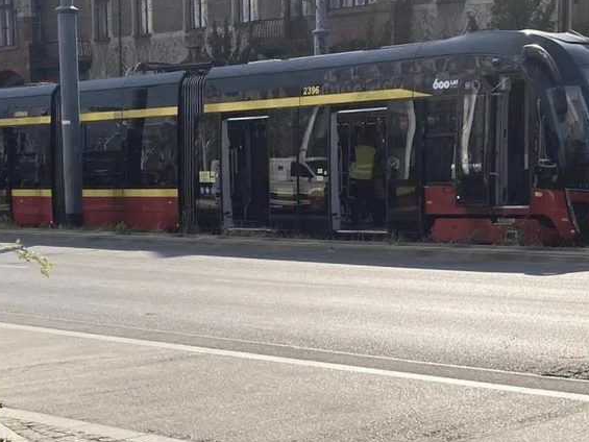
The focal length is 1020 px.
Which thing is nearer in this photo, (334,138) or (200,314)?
(200,314)

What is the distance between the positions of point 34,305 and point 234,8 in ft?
87.5

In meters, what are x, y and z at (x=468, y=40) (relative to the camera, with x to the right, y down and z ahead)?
(2.89, -3.03, 17.46)

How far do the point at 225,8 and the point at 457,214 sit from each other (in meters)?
22.3

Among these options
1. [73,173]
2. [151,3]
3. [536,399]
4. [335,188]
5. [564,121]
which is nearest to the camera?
[536,399]

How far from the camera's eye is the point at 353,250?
1848 cm

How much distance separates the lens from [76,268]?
16530mm

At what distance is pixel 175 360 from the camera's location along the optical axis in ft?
29.7

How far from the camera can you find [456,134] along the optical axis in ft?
57.4

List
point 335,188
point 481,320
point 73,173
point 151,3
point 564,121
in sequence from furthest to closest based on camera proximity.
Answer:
point 151,3, point 73,173, point 335,188, point 564,121, point 481,320

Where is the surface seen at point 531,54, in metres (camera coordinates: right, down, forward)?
(3.65, -2.60, 16.41)

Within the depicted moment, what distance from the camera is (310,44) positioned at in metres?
34.9

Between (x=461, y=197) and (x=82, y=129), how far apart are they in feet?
32.5

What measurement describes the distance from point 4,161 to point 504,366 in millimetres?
19392

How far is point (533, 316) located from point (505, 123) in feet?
21.3

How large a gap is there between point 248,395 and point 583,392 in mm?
2379

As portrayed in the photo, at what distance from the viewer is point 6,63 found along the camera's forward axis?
44320mm

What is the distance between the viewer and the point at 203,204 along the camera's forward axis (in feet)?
71.1

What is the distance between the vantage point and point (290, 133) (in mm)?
19917

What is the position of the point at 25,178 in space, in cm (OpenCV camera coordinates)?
(-676, -105, 2522)

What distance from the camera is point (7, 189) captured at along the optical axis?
84.0ft

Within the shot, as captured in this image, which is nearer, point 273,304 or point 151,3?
point 273,304

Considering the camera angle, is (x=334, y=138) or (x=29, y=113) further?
(x=29, y=113)
